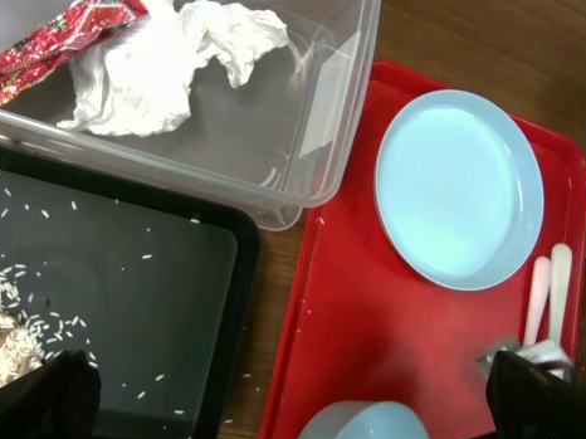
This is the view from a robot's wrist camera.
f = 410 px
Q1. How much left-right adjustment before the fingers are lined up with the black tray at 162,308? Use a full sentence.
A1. The lateral move that lines the hand up with the black tray is 9.7 centimetres left.

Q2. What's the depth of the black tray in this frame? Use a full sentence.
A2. The black tray is at a depth of 30.3 centimetres.

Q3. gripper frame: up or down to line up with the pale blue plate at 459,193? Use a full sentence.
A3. To aim directly at the pale blue plate at 459,193, the end effector must shift, in its own frame, down.

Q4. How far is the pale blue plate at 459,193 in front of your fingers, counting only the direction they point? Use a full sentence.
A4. The approach-axis offset between the TCP and the pale blue plate at 459,193 is 29.5 centimetres.

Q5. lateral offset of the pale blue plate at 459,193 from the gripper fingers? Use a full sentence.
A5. With respect to the gripper tips, the lateral displacement of the pale blue plate at 459,193 is 15.8 centimetres right.

